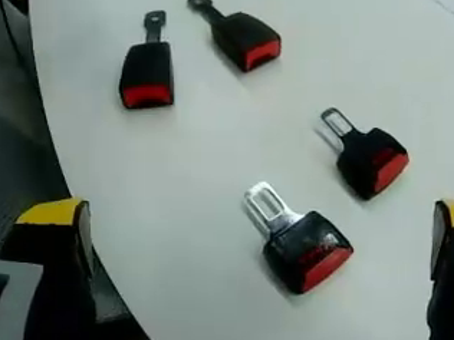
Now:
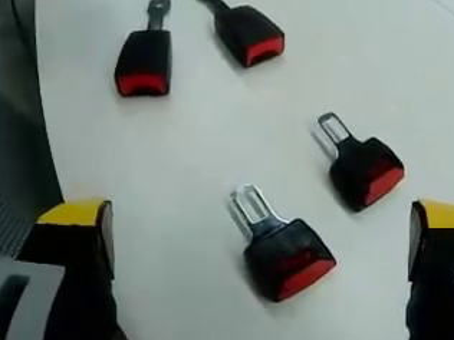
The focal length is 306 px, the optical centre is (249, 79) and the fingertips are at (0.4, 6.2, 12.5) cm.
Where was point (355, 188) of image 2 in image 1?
[364, 177]
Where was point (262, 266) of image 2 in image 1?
[282, 261]
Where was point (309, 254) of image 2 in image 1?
[327, 244]
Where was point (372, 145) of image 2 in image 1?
[376, 135]
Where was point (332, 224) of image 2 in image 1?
[344, 214]
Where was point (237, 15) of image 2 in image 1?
[233, 22]
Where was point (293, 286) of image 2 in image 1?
[314, 277]
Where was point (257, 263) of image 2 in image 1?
[278, 258]
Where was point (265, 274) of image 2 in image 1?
[286, 268]
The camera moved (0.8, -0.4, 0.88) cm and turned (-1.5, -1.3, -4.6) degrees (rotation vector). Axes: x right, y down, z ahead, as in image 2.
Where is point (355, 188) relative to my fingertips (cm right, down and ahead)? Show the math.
Same point in image 1: (364, 177)
Lens distortion: noticeable, but triangulation still works here
Without the rotation = (364, 177) rotated by (1.5, 1.3, 4.6) degrees = (363, 178)
Parallax in y = 178 - 188 = -10 px
Pixels from centre = 178 - 79 = 99 px
Depth = (focal length × move down - pixels from centre × move ahead) / parallax = (306 × (-0.4) - 99 × 0.88) / (-10) = (-122.4 - 87.12) / (-10) = -209.52 / (-10) = 21.0 cm
Right of the camera ≈ 8.0 cm
Down from the camera ≈ 8.2 cm
From the fingertips = (right, down, depth) - fingertips = (8.0, 8.2, 21.0) - (0.4, 6.2, 12.5) = (7.6, 2.0, 8.5) cm
If I closed now, would that point be between the fingertips? no
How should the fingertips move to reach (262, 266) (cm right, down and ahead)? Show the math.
Same point in image 1: (282, 261)
Lens distortion: too large to triangulate
Depth by eye ≈ 17.6 cm
Right of the camera ≈ 0.9 cm
Down from the camera ≈ 12.5 cm
From the fingertips = (right, down, depth) - fingertips = (0.9, 12.5, 17.6) - (0.4, 6.2, 12.5) = (0.5, 6.3, 5.1) cm
If I closed now, would that point be between the fingertips? no
